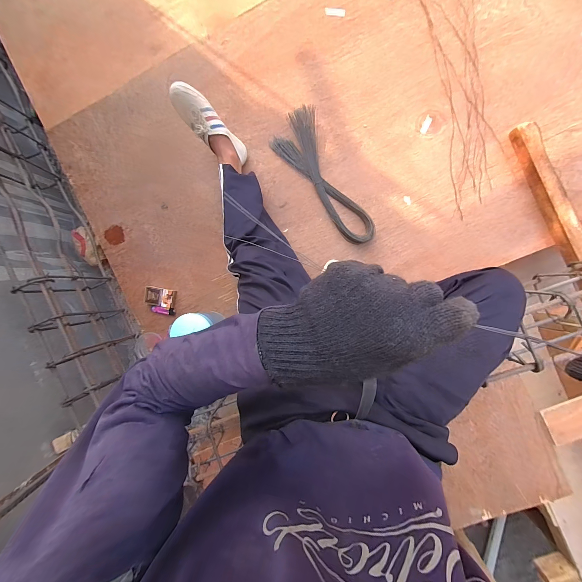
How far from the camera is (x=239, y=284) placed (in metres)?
0.621

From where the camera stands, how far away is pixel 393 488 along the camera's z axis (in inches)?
11.08

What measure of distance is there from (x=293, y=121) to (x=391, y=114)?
0.304m

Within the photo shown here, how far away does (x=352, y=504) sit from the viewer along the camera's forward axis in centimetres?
28.1

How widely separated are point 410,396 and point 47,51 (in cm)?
159.2

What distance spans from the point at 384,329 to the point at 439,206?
801 millimetres

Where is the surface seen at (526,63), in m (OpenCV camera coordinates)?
(0.692, -0.669, 0.778)

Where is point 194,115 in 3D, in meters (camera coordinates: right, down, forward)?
(-0.262, -0.476, 0.721)

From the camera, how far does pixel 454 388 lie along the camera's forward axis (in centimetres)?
47.5

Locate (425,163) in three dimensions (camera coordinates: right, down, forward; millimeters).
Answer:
(406, -385, 803)

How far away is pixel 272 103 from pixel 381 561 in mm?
1044

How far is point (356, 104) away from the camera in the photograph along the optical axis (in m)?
0.821

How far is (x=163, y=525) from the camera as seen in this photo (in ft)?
0.662

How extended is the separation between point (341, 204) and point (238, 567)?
806mm

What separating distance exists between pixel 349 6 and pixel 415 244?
0.773 metres

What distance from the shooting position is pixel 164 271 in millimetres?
906

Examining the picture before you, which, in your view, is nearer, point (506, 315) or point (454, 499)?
point (506, 315)

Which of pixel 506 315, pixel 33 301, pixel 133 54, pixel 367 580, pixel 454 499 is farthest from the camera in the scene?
pixel 133 54

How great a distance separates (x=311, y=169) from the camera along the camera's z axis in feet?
2.671

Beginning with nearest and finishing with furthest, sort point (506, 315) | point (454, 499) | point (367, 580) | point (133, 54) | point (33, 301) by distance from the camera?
point (367, 580) → point (506, 315) → point (33, 301) → point (454, 499) → point (133, 54)

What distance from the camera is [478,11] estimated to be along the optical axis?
2.592 ft

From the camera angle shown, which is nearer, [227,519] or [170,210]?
[227,519]

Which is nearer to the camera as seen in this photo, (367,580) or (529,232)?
(367,580)
